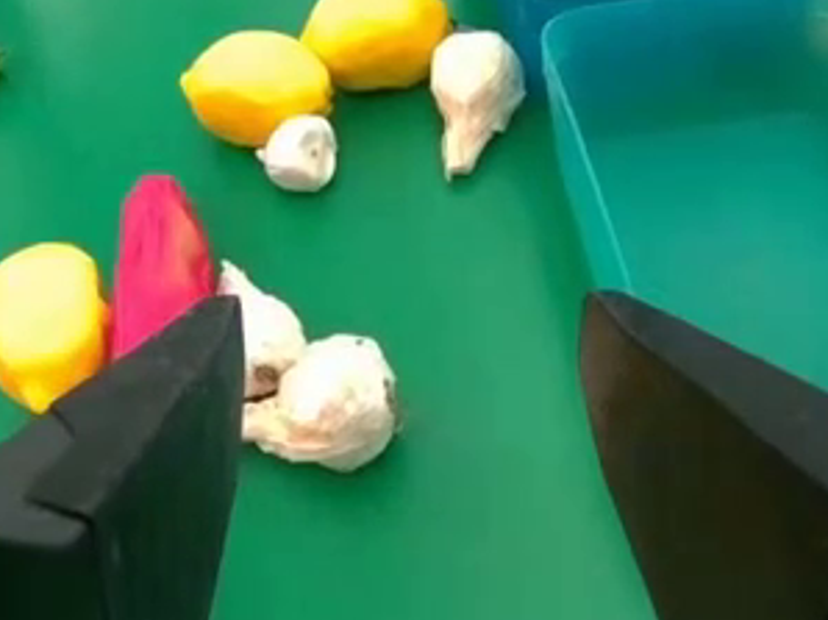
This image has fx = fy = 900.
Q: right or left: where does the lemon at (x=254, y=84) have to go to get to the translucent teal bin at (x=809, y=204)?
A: right
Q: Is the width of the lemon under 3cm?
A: nope
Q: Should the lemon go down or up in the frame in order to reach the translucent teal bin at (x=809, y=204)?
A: down
